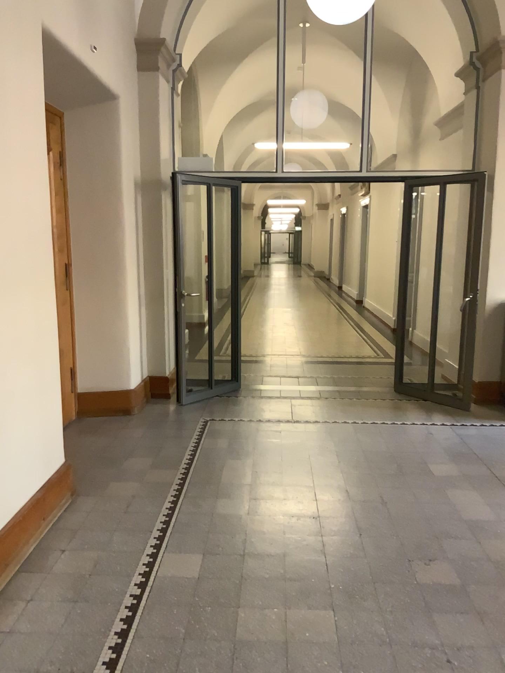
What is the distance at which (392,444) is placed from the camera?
4211 millimetres

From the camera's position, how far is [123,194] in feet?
15.7

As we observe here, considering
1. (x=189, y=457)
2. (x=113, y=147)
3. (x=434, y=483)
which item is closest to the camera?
(x=434, y=483)

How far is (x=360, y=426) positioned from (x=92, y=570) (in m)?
2.60

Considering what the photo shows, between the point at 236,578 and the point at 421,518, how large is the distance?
1.15m

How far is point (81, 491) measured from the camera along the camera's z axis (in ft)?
11.2

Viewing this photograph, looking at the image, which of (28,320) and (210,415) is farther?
(210,415)

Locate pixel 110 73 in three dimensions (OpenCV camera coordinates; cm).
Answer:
(-109, -197, 433)

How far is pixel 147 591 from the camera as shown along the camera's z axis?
8.06 ft

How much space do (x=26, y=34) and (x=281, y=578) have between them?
2835 millimetres

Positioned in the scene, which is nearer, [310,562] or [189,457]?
[310,562]

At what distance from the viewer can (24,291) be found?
2.79 metres

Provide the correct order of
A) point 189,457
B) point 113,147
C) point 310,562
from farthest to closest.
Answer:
point 113,147 → point 189,457 → point 310,562

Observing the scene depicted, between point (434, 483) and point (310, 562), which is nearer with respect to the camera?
point (310, 562)

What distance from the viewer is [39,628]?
2.22 m

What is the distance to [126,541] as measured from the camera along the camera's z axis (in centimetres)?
285

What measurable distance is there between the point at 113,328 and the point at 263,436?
5.31 feet

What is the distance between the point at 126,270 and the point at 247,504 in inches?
97.1

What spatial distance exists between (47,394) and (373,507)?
1930mm

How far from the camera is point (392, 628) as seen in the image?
7.34ft

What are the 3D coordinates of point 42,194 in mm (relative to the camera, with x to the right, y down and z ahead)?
(-1054, -678, 2822)

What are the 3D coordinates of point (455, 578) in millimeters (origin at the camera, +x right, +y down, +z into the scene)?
(929, 1137, 2557)

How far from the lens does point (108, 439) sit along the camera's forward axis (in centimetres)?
430
